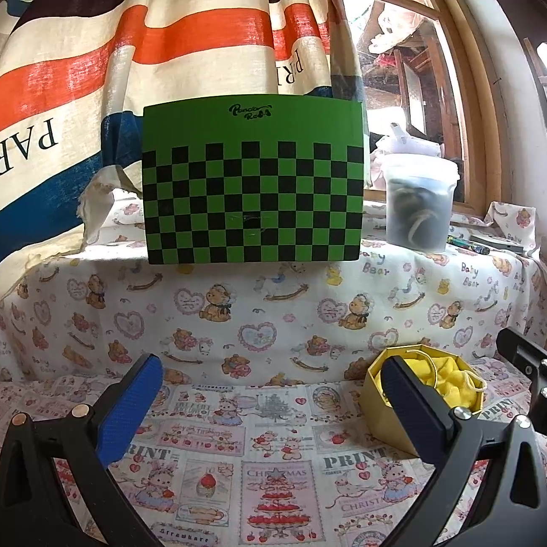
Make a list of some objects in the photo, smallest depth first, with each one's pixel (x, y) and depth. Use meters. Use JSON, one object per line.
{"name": "yellow octagonal box", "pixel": [381, 420], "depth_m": 0.174}
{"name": "green black checkered board", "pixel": [255, 178], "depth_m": 0.176}
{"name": "yellow cloth bag", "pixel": [456, 386], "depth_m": 0.186}
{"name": "clear plastic bucket", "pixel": [420, 189], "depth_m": 0.223}

